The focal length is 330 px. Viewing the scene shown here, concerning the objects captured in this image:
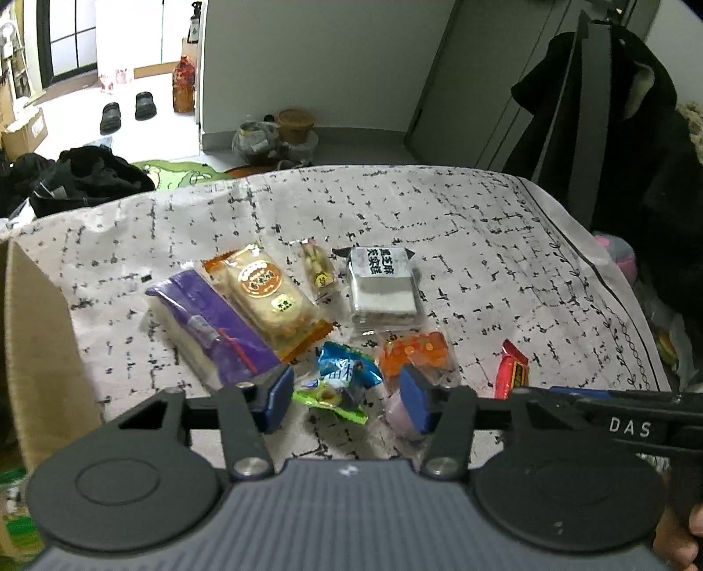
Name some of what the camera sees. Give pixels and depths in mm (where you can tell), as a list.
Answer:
- cardboard box [35,352]
- grey-white pack [382,286]: 246 mm
- purple pack [211,325]: 191 mm
- orange packet [415,352]: 218 mm
- white cloth [440,211]: 330 mm
- blue-and-green snack packet [343,382]: 190 mm

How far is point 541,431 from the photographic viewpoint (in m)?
0.06

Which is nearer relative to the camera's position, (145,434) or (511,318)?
(145,434)

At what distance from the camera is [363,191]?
34.3 cm

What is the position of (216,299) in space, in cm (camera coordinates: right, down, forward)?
(-9.0, 0.4, 21.4)

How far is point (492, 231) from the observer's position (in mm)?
346

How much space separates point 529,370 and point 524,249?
155 mm

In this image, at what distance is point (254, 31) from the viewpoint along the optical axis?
2.615 ft

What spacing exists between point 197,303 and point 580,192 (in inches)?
18.43

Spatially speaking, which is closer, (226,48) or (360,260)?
(360,260)

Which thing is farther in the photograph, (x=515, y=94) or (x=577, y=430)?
(x=515, y=94)

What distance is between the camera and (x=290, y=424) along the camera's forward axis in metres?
0.20

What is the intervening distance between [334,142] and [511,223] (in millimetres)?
1074

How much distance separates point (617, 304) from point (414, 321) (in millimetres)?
295

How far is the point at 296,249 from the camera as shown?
0.28 m

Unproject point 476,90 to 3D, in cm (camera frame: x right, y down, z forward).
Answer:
(47.1, -74.2, 95.8)

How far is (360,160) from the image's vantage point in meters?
1.22

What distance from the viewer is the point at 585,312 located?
297 millimetres
